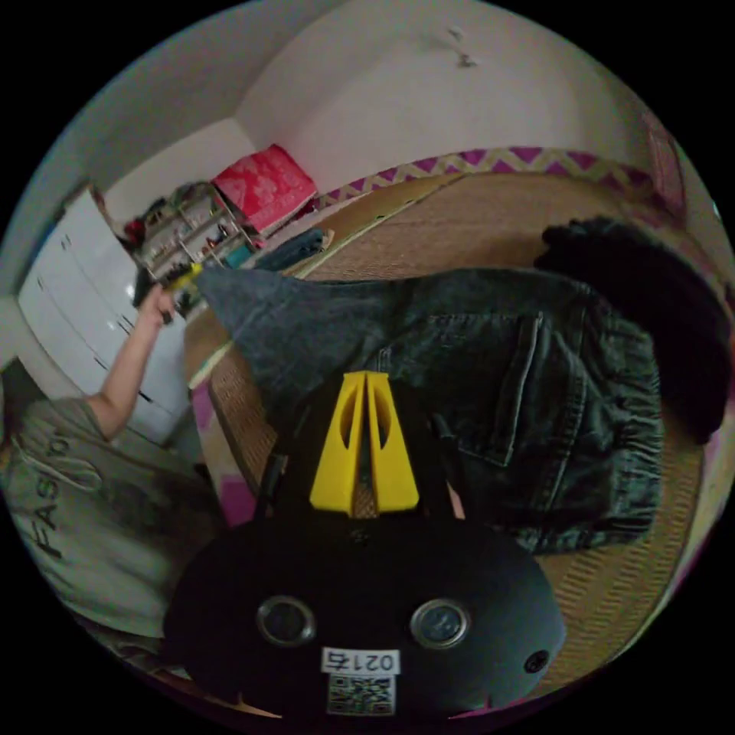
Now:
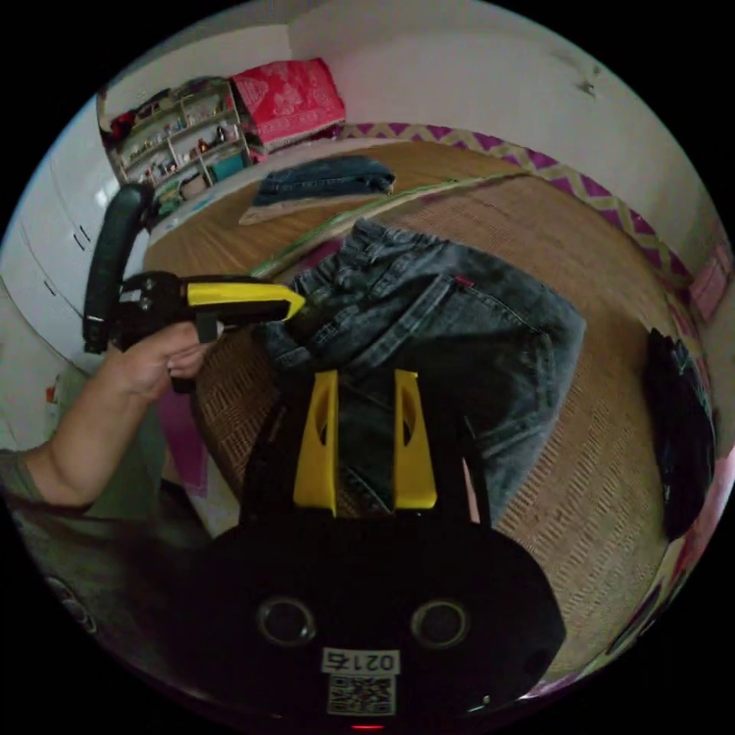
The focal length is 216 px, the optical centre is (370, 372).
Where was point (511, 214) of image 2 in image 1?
[415, 222]
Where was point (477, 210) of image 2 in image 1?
[383, 234]
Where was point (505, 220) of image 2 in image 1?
[405, 229]
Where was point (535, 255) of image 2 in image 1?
[418, 244]
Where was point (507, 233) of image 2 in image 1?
[399, 239]
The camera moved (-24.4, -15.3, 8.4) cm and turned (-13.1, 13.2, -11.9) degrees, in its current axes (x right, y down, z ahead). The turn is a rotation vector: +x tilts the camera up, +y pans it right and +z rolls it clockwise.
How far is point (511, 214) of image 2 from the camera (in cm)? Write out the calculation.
Match in image 1: (415, 222)
Lens distortion: too large to triangulate
Depth ≈ 40.4 cm
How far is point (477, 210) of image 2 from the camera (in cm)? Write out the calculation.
Match in image 1: (383, 234)
Lens distortion: too large to triangulate
Depth ≈ 40.3 cm
